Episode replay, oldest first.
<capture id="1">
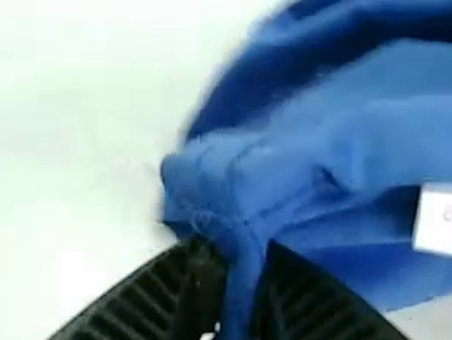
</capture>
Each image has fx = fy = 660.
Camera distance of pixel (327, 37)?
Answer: about 0.263m
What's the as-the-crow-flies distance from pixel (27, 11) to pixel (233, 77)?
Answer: about 0.115m
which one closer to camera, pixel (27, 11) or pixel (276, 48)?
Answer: pixel (276, 48)
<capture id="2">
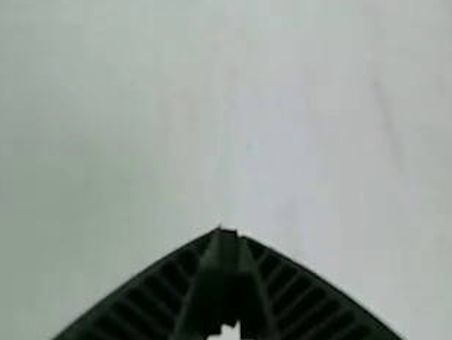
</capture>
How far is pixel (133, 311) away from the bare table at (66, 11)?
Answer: about 0.191m
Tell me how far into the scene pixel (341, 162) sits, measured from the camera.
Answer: about 0.231m
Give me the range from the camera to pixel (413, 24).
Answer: about 0.236m
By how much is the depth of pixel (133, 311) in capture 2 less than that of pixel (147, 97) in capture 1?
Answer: 0.203m
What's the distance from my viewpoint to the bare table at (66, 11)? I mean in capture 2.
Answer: about 0.269m
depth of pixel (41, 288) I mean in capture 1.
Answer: about 0.323m
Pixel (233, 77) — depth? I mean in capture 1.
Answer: about 0.275m
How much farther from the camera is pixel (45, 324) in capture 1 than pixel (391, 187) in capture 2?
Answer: 0.097m
